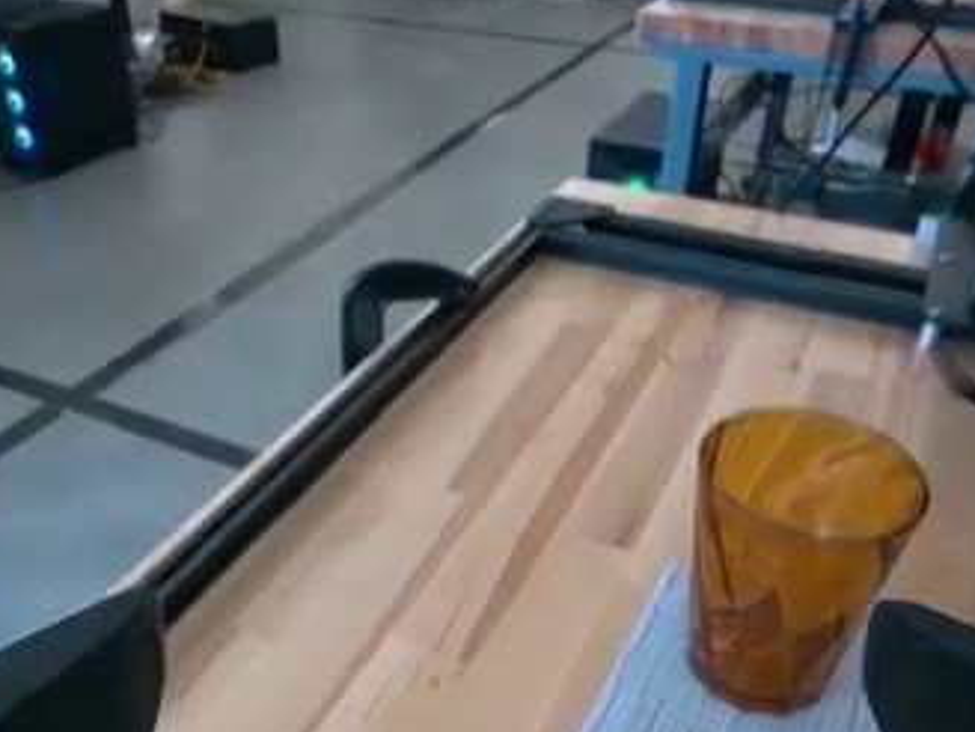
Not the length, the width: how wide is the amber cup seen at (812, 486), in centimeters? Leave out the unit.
7.6
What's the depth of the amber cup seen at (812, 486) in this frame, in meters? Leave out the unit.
0.442
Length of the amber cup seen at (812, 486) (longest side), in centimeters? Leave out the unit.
13.3
